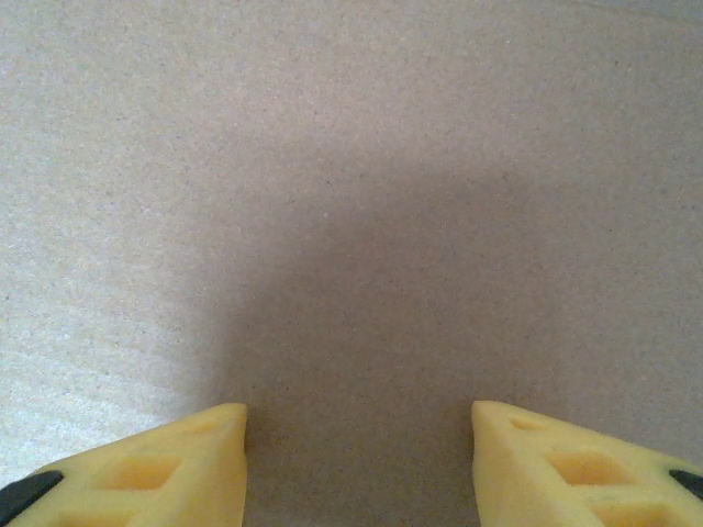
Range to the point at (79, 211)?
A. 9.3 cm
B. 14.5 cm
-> A
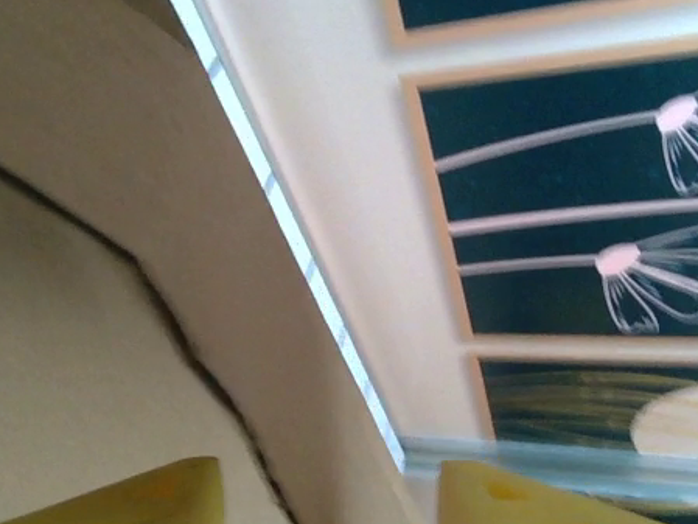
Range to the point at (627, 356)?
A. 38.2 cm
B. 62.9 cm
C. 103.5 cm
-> B
